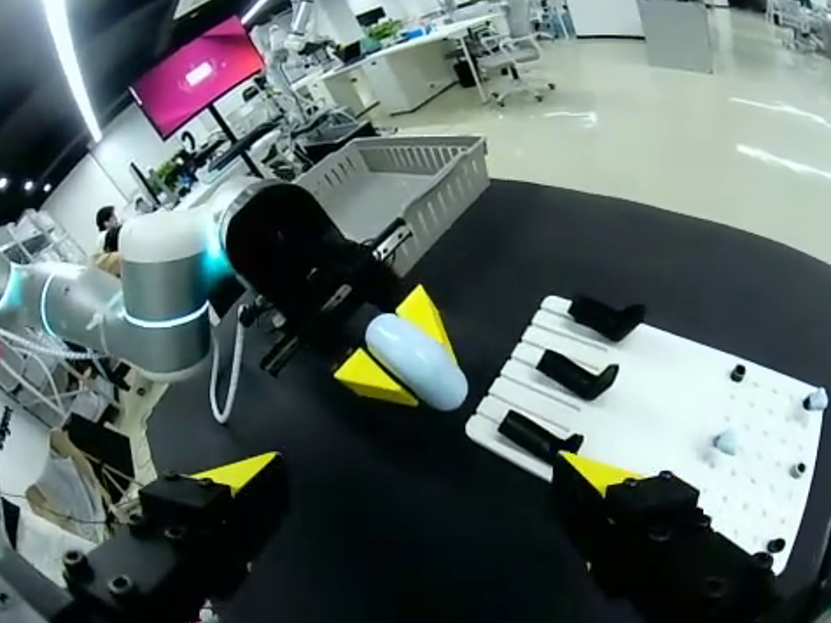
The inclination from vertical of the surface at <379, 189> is 89 degrees.
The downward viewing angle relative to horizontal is 43 degrees.
